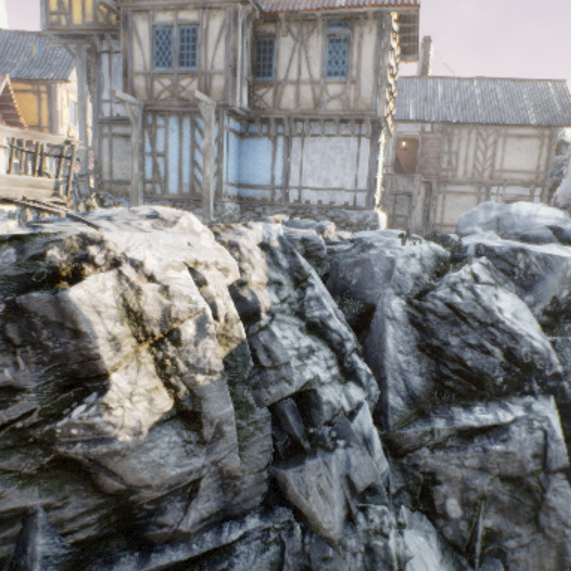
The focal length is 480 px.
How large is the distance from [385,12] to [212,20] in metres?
5.37

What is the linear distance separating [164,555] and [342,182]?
13.0 m

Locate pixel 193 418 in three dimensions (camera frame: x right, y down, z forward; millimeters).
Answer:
(-1326, 1930, 6871)

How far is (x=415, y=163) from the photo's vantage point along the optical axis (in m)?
30.5

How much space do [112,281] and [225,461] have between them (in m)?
3.16

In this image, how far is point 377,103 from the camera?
1560 centimetres

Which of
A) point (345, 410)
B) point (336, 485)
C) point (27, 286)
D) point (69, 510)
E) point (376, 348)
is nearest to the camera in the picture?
point (27, 286)

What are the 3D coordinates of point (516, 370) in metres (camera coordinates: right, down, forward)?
(5.30, 1.96, 10.62)

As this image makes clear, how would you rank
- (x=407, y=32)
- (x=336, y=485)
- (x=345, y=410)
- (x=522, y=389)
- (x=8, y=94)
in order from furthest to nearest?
(x=8, y=94) → (x=407, y=32) → (x=522, y=389) → (x=345, y=410) → (x=336, y=485)

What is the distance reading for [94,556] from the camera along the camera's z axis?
649 centimetres

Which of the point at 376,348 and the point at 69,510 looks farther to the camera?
the point at 376,348

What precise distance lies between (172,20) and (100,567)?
1551cm

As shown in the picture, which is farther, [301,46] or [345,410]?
[301,46]

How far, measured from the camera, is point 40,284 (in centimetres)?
591

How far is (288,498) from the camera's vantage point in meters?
7.59

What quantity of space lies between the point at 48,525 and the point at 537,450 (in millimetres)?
8871

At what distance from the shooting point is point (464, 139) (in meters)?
24.9

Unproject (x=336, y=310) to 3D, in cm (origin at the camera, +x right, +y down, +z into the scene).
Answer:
(107, 55, 993)

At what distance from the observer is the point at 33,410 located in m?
5.95

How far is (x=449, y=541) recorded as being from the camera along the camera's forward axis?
30.0ft

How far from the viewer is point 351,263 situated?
10850mm

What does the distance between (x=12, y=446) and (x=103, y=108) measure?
16.3 metres

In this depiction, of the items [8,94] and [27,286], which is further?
[8,94]
